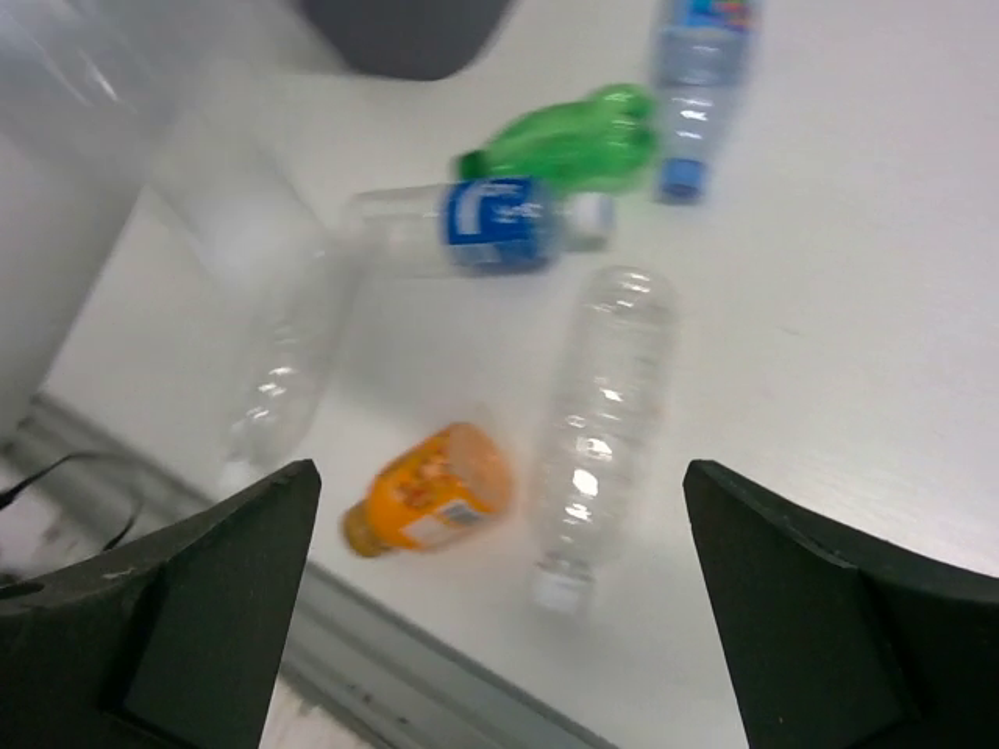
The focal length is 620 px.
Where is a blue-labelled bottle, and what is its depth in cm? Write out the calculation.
Location: (703, 39)
Edge pixels: (658, 91), (733, 105)
Span in the image = √((733 - 658)² + (105 - 91)²) = 76 px
Physical span ≈ 5.5 cm
Depth = focal length · physical span / span in the image = 620 · 5.5 / 76 = 44.9 cm
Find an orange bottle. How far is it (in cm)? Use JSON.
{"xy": [448, 484], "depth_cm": 36.6}
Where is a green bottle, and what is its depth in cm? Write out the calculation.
Location: (590, 144)
Edge pixels: (486, 145), (654, 135)
Span in the image = √((654 - 486)² + (145 - 135)²) = 168 px
Physical span ≈ 13.0 cm
Depth = focal length · physical span / span in the image = 620 · 13.0 / 168 = 48.0 cm
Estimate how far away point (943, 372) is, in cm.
34.7
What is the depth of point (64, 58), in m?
0.69
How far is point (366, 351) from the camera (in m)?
0.51
